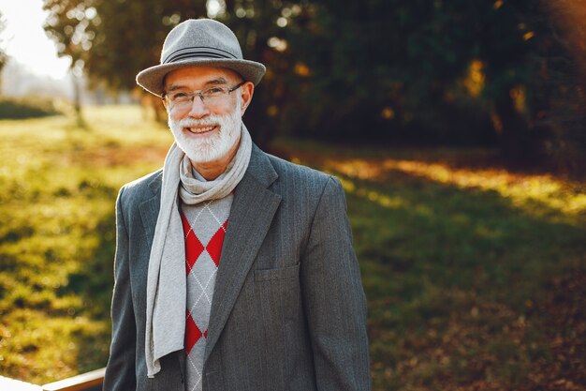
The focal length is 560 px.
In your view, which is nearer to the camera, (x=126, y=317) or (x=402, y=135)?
(x=126, y=317)

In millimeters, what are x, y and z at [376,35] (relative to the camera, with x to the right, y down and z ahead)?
(1556, -2973, 10336)

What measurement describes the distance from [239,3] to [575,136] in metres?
10.1

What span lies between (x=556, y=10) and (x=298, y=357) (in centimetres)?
277

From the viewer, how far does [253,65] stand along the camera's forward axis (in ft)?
7.59

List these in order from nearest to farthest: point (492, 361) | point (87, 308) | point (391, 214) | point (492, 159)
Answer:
point (492, 361) → point (87, 308) → point (391, 214) → point (492, 159)

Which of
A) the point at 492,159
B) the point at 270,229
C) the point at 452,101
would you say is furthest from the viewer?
the point at 452,101

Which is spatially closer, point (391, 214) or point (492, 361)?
point (492, 361)

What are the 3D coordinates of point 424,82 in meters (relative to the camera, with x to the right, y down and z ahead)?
(2.28, -1.97, 9.66)

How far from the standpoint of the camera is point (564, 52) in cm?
370

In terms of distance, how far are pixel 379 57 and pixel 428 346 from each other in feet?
22.0

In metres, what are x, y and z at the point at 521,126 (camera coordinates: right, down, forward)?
(5.78, -1.75, 14.05)

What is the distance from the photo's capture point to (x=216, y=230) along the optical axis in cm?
230

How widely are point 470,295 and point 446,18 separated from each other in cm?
386

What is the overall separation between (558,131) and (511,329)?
229cm

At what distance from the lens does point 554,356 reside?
185 inches

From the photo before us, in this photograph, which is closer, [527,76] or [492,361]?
[492,361]

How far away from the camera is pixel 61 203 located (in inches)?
375

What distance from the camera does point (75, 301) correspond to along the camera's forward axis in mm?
6406

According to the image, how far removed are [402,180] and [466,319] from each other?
669 centimetres

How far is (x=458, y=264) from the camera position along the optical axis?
7.07 metres

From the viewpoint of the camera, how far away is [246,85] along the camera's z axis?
2471 millimetres

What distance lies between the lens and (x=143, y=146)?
17594 mm
